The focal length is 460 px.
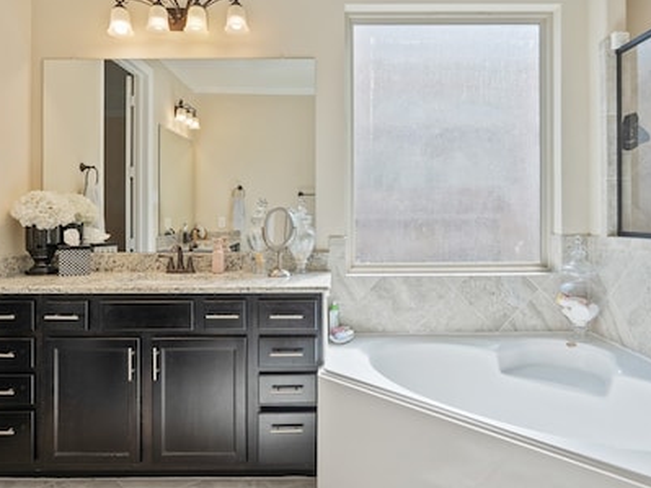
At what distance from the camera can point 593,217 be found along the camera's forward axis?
2430mm

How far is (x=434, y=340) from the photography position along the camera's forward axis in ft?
7.75

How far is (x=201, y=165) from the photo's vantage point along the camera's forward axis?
260cm

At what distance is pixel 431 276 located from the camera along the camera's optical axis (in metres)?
2.47

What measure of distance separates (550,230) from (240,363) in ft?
5.94

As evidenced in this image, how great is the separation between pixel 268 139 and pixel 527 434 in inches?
74.8

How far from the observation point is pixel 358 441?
1.79m

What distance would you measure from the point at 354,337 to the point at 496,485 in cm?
114

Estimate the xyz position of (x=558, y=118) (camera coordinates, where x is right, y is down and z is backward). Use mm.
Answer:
(1284, -690, -2465)

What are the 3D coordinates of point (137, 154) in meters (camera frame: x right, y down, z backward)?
(-1.04, -0.50, -2.62)

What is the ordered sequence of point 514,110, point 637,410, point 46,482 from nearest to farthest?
point 637,410, point 46,482, point 514,110

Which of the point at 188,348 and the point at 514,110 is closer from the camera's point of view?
the point at 188,348

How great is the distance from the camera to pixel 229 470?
2121 millimetres

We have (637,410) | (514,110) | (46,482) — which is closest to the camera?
(637,410)

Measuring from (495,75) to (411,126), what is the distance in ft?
1.82

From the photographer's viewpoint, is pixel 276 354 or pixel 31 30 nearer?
pixel 276 354

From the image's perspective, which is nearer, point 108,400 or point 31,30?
point 108,400

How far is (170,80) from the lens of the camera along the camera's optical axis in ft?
8.51

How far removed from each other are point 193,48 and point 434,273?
6.00ft

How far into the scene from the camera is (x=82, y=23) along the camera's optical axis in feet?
8.50

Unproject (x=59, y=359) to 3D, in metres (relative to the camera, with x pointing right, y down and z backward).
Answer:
(-1.18, 0.51, -2.12)

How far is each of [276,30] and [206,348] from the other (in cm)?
172

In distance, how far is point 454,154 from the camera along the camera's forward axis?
102 inches
